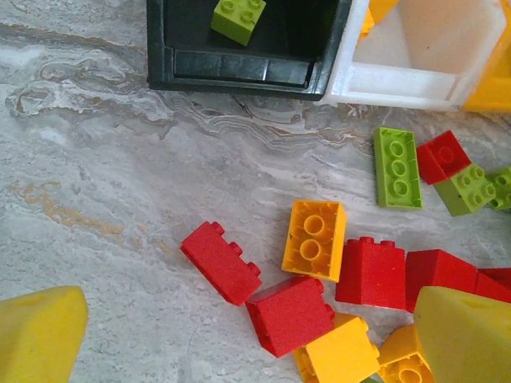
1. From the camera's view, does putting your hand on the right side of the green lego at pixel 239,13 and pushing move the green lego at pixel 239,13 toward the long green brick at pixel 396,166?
no
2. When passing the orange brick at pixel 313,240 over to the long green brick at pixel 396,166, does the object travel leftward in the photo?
no
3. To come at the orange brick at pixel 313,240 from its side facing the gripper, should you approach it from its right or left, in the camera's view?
left
